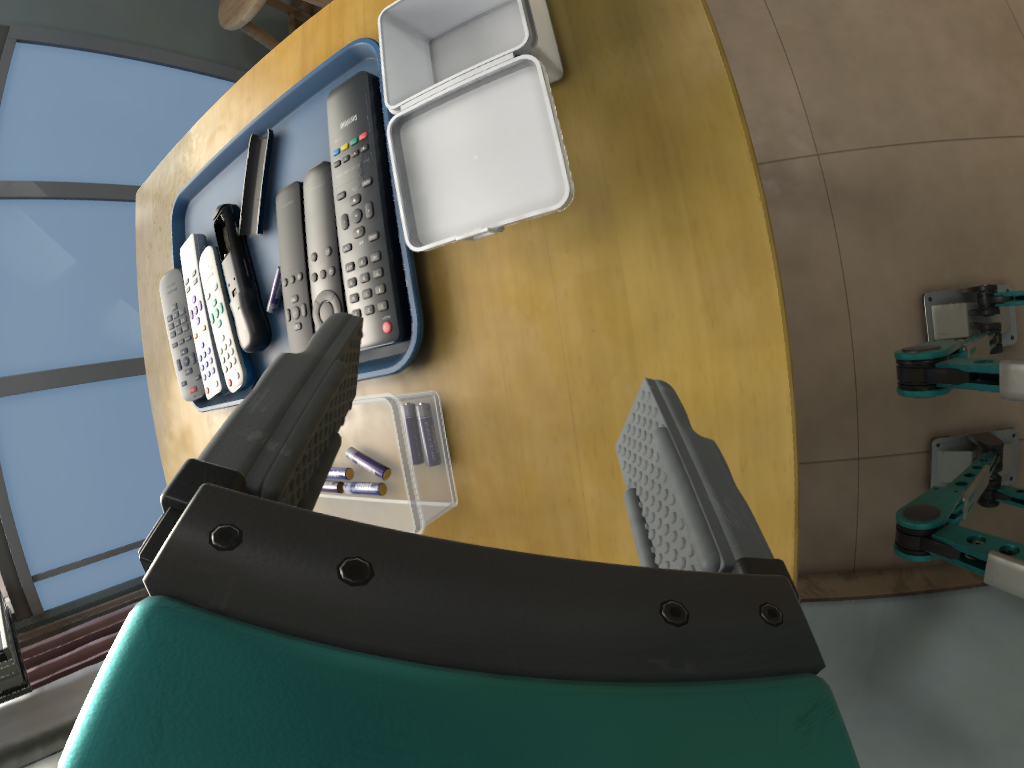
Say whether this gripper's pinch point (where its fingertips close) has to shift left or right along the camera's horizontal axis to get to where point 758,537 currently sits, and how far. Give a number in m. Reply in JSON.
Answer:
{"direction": "right", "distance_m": 0.057}

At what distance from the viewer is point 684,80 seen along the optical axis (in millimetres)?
234

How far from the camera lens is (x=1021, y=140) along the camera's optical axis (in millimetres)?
536

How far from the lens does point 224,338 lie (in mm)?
447

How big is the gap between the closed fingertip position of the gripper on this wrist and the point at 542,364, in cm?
15.2

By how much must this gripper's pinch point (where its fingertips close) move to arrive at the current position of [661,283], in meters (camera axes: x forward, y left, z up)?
(0.107, -0.085, 0.055)

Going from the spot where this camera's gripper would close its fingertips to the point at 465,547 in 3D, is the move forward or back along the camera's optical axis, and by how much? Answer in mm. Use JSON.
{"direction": "back", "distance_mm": 88}

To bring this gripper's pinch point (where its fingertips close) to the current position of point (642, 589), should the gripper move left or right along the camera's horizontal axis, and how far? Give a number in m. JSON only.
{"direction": "right", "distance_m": 0.023}

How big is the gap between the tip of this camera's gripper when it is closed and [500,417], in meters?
0.17

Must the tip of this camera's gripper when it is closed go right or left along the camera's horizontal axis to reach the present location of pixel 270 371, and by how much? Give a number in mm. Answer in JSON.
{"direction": "left", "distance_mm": 51}

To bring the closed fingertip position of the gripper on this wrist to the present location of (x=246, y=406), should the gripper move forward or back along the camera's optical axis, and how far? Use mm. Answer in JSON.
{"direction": "back", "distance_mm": 61}

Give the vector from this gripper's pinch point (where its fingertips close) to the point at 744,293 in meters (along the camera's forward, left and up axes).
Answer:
(0.086, -0.125, 0.048)

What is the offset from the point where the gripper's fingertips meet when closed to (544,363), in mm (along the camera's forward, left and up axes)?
(149, -24, 13)

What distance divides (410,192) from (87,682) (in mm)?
876

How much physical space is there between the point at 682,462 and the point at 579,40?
0.27 metres

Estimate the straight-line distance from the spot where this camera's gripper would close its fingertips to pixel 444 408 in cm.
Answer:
19.7

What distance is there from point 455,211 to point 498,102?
0.220 ft

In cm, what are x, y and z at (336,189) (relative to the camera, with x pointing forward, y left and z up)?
(34.0, 13.1, 14.5)

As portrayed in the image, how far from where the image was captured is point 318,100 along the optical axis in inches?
14.58

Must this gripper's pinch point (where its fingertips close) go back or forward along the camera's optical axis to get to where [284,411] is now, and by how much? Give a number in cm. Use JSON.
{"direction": "back", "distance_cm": 5.9}
